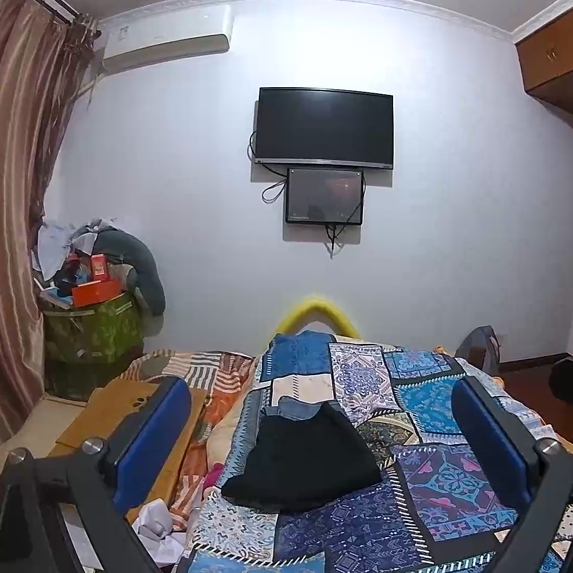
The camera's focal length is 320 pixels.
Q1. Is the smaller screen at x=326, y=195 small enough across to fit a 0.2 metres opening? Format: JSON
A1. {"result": false}

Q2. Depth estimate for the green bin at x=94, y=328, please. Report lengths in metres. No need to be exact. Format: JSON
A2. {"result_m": 1.17}

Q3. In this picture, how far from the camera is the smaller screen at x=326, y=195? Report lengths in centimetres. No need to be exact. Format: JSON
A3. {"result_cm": 153}

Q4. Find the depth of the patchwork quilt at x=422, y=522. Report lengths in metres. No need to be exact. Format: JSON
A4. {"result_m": 0.32}

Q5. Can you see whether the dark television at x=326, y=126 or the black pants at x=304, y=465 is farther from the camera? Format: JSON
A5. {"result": "dark television"}

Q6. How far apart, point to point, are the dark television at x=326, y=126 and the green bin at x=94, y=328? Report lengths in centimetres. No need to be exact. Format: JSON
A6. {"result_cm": 150}

